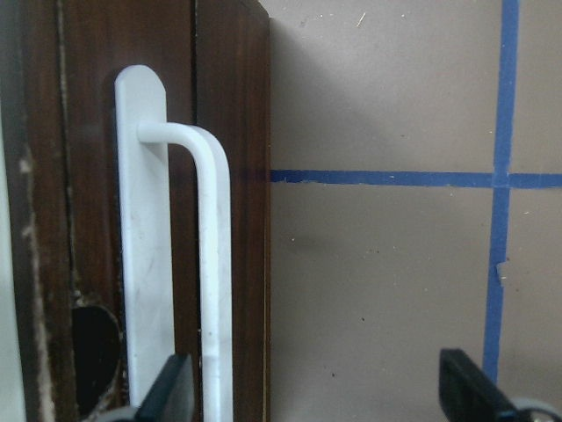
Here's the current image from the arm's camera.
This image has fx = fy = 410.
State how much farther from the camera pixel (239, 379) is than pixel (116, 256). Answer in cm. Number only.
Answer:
11.9
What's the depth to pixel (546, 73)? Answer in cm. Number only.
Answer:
25.1
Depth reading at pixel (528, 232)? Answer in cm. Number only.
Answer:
26.3
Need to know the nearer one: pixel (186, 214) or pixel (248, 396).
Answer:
pixel (186, 214)
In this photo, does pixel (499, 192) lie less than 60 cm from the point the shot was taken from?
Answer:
yes
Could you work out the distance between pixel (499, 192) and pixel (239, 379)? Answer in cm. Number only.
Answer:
21.0
